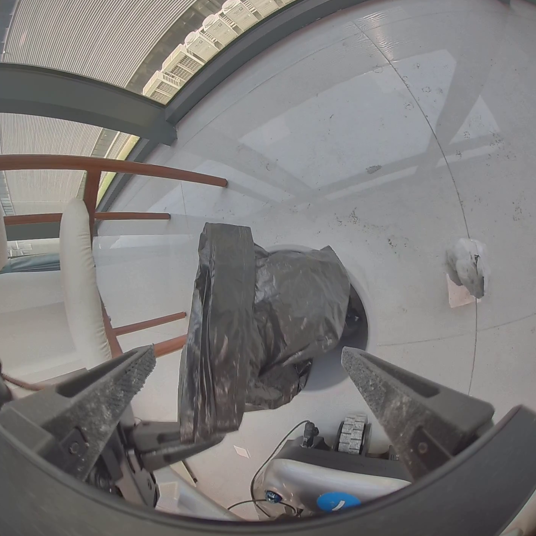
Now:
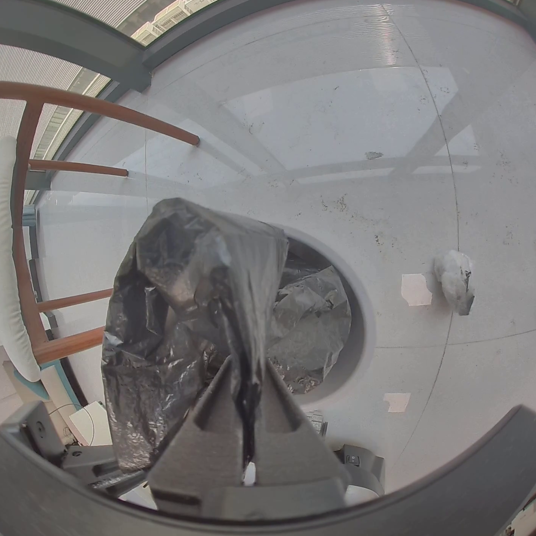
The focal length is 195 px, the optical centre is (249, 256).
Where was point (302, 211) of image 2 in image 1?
[321, 229]
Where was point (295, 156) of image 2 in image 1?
[307, 183]
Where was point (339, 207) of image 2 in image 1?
[352, 220]
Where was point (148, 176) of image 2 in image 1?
[188, 216]
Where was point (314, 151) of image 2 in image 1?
[322, 176]
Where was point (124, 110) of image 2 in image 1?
[164, 169]
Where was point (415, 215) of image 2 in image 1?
[421, 213]
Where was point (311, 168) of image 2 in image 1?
[322, 191]
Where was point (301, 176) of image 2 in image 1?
[316, 199]
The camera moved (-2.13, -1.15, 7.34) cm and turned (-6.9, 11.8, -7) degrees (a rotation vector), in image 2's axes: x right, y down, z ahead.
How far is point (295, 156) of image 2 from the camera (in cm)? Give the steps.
Match in image 1: (307, 183)
Lens distortion: too large to triangulate
Depth by eye ≈ 37.0 cm
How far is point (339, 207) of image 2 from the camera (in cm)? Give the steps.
Match in image 1: (352, 220)
Lens distortion: too large to triangulate
Depth by eye ≈ 35.1 cm
